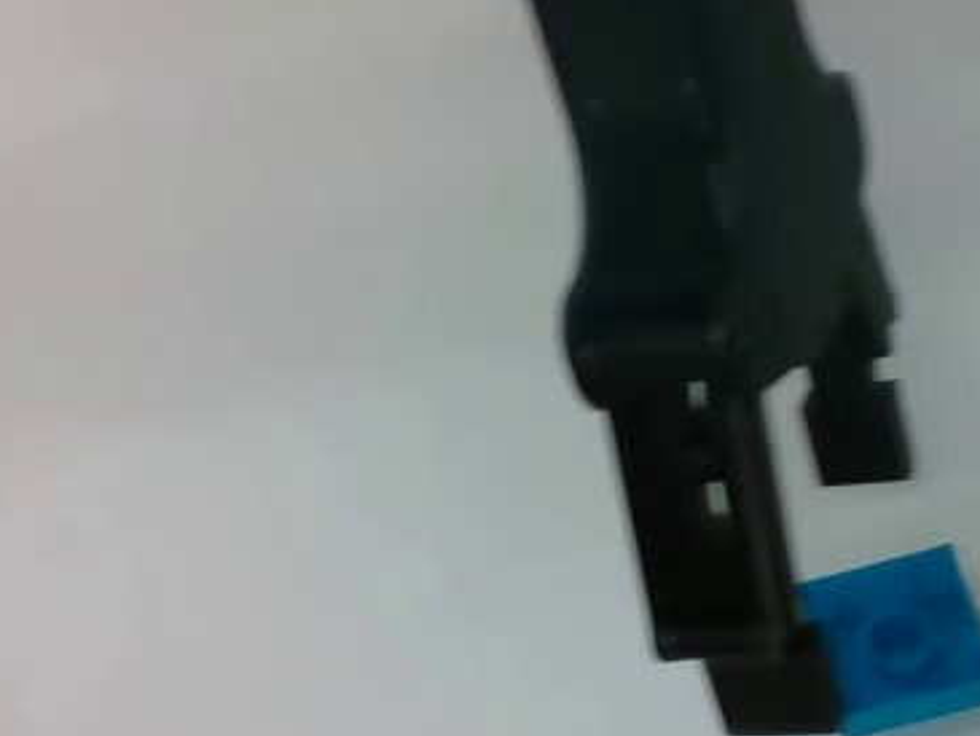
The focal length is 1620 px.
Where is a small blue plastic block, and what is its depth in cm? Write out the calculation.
Position in the image: (900, 619)
Edges: (882, 561), (926, 719)
Size in pixels = √((926 − 882)² + (719 − 561)²) = 164 px
True size ≈ 3.3 cm
Depth = focal length × true size / size in pixels = 1620 × 3.3 / 164 = 32.6 cm
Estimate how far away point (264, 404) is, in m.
0.386
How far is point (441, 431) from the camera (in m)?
0.372
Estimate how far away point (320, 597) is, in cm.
34.8
